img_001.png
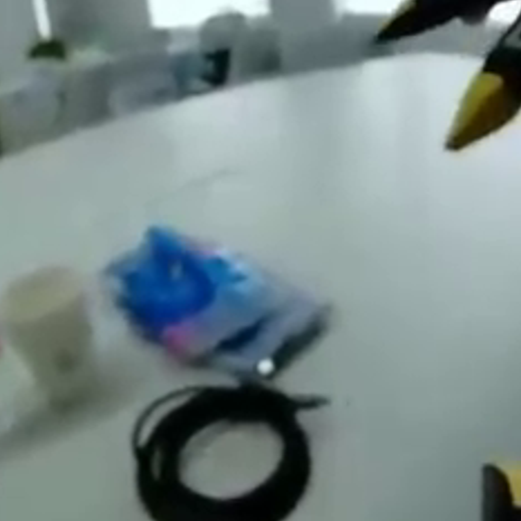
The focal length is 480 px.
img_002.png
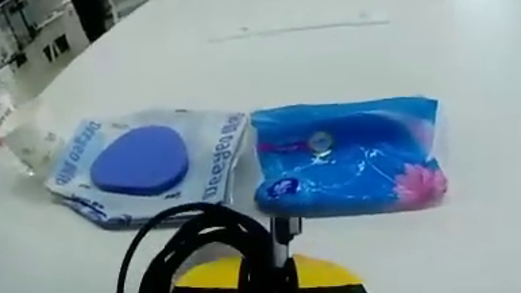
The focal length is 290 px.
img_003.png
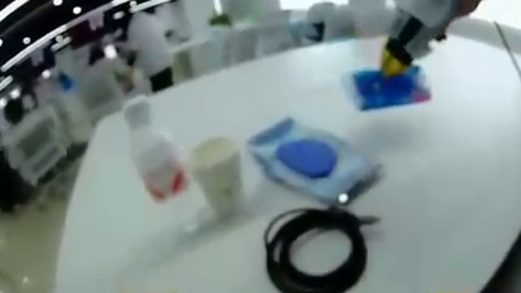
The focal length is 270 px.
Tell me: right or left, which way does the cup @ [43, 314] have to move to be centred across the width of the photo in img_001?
right

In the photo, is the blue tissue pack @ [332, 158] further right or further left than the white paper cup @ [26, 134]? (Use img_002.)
right

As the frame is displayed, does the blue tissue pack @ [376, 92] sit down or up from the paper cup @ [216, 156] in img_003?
up

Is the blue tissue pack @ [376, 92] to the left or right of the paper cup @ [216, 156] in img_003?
right

